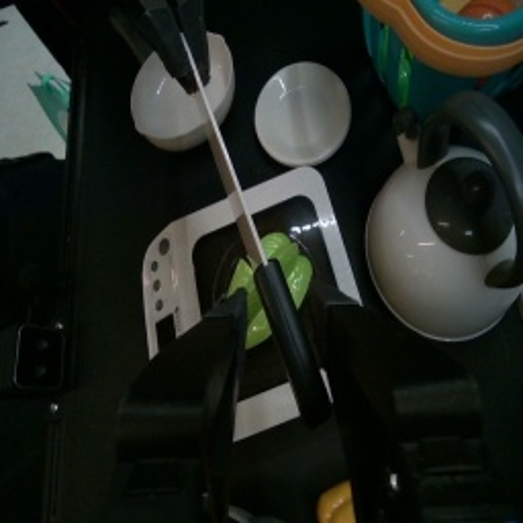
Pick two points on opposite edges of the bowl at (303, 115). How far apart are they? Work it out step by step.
True size ~ 10.2 cm
Opposite edges: (256, 114), (350, 114)
Size in the image = 350 - 256 = 94 px
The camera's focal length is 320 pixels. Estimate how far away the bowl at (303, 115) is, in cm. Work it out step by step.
Distance = focal length * true size / size in the image = 320 * 10.2 / 94 = 34.7 cm
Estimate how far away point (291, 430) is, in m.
0.267
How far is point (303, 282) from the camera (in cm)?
24.9
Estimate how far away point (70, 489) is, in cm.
27.9
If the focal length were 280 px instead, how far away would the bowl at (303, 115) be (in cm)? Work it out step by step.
Distance = focal length * true size / size in the image = 280 * 10.2 / 94 = 30.4 cm
